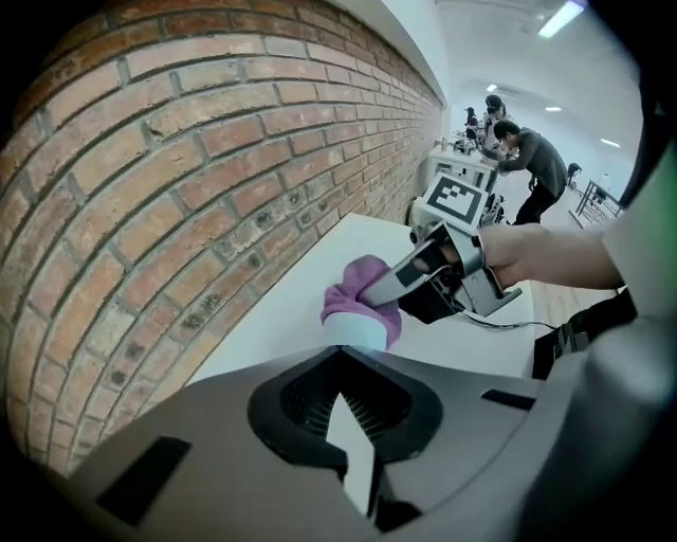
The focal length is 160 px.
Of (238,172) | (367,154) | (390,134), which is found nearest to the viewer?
(238,172)

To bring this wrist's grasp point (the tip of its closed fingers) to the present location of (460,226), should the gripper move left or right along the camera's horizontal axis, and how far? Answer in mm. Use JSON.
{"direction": "right", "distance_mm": 113}

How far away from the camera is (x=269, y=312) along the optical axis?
35.1 cm

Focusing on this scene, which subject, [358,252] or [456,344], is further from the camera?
[358,252]

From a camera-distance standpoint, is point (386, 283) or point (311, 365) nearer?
point (311, 365)

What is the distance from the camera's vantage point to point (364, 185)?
61.2cm

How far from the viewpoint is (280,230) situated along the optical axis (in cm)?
36.0

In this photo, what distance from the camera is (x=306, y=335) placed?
1.022 feet

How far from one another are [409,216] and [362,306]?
4.934 feet

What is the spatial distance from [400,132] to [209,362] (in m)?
1.316

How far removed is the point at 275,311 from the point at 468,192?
40.2cm

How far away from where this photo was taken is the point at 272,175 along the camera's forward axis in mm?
290

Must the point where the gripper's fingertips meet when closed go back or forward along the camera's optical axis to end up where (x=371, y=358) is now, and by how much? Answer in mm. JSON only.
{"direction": "back", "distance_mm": 24}

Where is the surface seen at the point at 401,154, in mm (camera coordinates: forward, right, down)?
(859, 415, -748)

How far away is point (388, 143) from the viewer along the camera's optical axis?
0.670m

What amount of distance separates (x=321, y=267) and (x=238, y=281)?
0.204 meters

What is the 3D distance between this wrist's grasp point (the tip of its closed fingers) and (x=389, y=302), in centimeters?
8.3

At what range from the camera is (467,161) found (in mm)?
1094

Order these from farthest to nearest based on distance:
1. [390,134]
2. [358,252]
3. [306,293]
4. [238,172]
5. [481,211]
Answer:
[390,134], [358,252], [306,293], [238,172], [481,211]

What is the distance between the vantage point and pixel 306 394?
2.66 inches

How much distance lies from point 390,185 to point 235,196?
87.9 cm

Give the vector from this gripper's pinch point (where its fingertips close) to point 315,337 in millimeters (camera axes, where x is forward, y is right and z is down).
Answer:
(197, -51, 82)

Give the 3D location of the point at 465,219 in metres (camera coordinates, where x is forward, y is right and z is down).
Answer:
(0.131, 0.129, -0.051)

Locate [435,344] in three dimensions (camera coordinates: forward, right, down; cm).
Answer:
(26.3, 18.9, 14.3)

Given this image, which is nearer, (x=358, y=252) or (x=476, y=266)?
(x=476, y=266)

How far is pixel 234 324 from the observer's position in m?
0.328

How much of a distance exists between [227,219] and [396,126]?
0.967m
